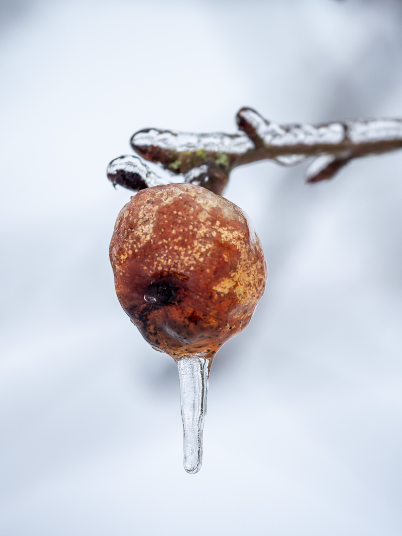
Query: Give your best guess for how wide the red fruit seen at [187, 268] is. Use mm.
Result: The real width of the red fruit seen at [187, 268] is roughly 27 mm.
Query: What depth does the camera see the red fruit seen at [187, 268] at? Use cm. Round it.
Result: The distance from the camera to the red fruit seen at [187, 268] is 9 cm.
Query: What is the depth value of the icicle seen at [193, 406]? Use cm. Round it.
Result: The camera sees the icicle seen at [193, 406] at a depth of 11 cm.
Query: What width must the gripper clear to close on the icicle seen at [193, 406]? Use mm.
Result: To fit around the icicle seen at [193, 406], the fingers should spread 4 mm.
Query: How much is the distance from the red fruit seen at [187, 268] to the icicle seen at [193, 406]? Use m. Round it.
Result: The estimated distance from the icicle seen at [193, 406] to the red fruit seen at [187, 268] is 0.03 m.
